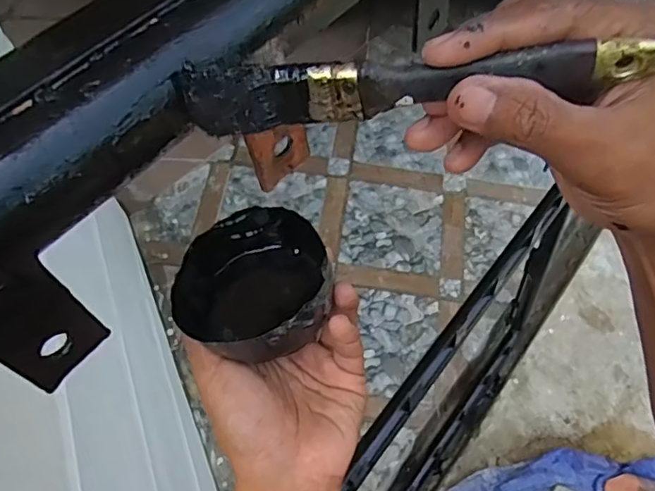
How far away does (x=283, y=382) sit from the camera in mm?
326

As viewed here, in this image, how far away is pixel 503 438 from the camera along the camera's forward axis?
1411 mm

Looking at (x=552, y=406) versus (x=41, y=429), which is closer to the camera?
(x=41, y=429)

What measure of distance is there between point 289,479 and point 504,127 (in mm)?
202

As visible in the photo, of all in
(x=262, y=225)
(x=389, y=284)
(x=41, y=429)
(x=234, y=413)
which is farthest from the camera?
(x=389, y=284)

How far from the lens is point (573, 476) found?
1301 millimetres

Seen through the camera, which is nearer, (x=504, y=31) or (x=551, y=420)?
(x=504, y=31)

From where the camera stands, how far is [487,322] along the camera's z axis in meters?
1.58

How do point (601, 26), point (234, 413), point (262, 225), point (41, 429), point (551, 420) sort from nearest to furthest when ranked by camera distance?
point (601, 26) → point (234, 413) → point (262, 225) → point (41, 429) → point (551, 420)

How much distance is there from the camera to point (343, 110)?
0.700ft

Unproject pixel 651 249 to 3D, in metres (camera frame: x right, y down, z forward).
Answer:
(0.141, 0.002, 0.232)

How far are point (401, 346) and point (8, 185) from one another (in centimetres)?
141.1

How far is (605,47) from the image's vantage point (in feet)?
0.60

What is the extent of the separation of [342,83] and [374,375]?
136.2 centimetres

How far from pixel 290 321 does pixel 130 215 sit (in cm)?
153.1

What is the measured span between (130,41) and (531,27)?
147 millimetres

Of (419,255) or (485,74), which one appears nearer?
(485,74)

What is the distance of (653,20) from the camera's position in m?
0.18

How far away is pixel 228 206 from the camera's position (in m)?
1.75

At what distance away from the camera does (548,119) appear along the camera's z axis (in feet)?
0.61

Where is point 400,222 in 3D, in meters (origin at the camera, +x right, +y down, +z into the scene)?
(0.230, -0.071, 1.712)

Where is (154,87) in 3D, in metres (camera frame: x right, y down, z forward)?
(-0.064, -0.058, 0.212)

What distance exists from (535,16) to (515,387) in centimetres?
144.5
